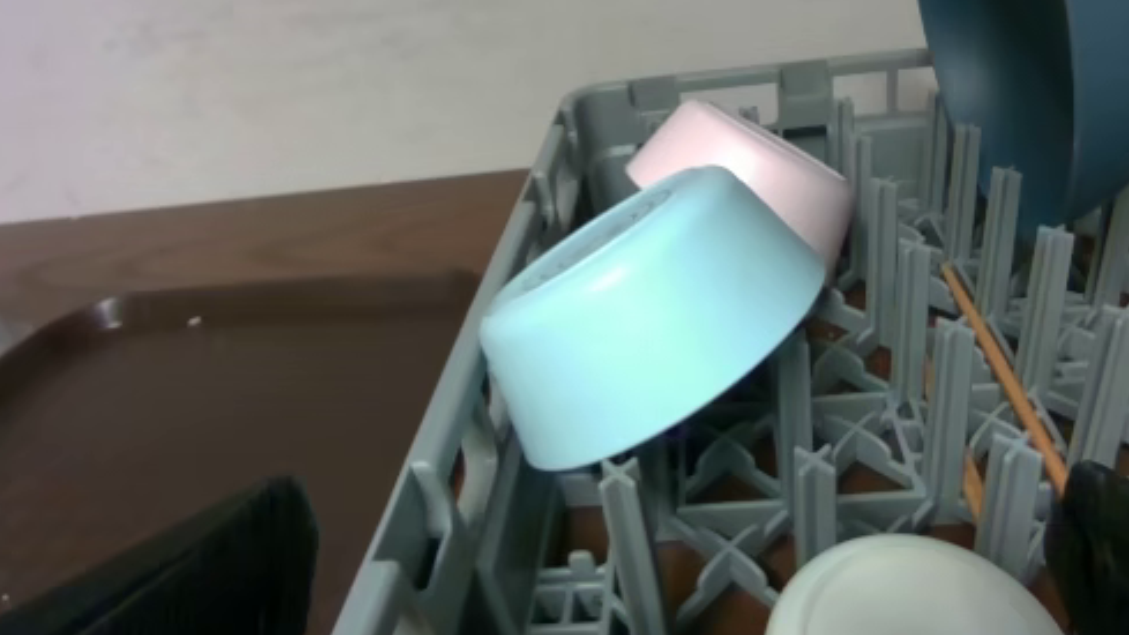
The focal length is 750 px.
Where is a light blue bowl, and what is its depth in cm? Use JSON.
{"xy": [654, 308], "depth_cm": 20.5}
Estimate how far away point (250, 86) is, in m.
0.601
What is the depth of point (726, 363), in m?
0.204
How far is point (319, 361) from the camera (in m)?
0.421
